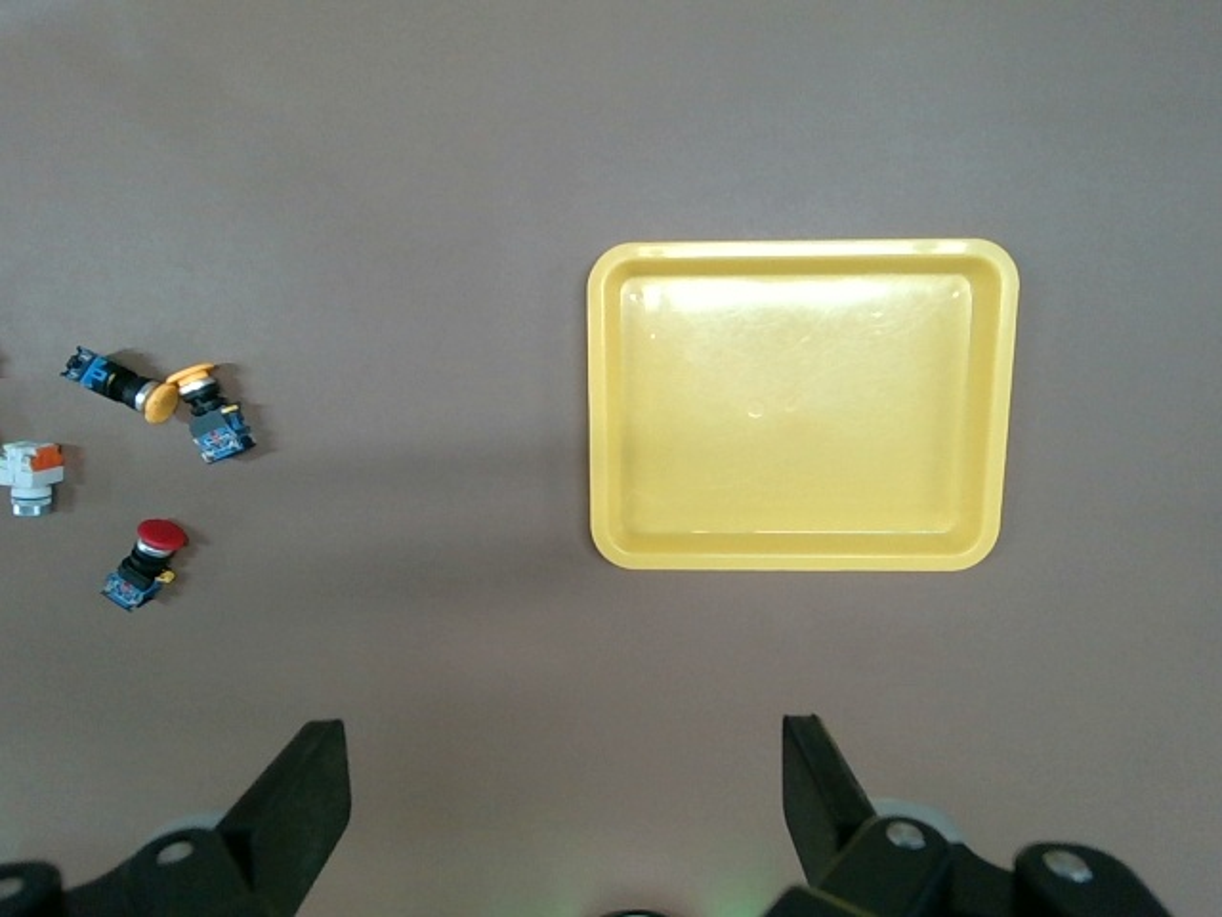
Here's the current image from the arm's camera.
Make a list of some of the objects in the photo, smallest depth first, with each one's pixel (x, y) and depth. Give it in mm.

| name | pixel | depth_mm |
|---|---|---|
| small toy figure | [155, 400] | 608 |
| yellow plastic tray | [841, 404] | 610 |
| small toy figure | [218, 428] | 612 |
| small toy figure | [31, 469] | 622 |
| small toy figure | [142, 575] | 642 |

